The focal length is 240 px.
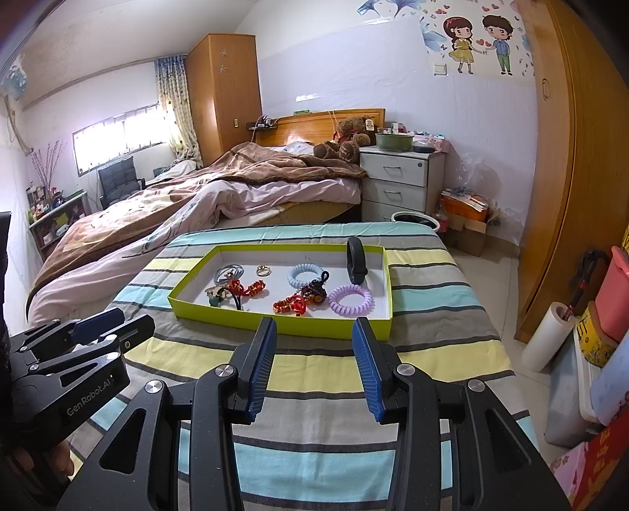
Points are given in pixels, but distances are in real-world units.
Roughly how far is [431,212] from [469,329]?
1174 mm

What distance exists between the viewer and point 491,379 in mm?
171

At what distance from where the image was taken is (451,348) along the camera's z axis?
0.708ft

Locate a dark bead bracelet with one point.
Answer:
(313, 292)

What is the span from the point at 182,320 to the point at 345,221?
1.230m

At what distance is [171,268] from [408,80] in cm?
175.9

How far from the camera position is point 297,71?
1.734 metres

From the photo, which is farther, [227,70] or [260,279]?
[227,70]

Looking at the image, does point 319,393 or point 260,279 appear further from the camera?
point 260,279

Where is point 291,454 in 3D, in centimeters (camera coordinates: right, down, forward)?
(-1.7, 15.0, 14.7)

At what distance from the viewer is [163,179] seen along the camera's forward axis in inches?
83.79

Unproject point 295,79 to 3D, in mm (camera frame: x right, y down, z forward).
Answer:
(-163, -1747, 1810)

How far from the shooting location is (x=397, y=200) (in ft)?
3.994

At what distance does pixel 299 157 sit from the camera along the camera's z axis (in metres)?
1.394

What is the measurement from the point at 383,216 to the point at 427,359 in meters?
1.205

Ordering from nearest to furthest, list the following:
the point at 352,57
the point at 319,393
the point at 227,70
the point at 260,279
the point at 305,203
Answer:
1. the point at 319,393
2. the point at 260,279
3. the point at 305,203
4. the point at 352,57
5. the point at 227,70

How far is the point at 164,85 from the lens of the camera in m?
1.844

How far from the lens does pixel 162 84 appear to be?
182.5 cm
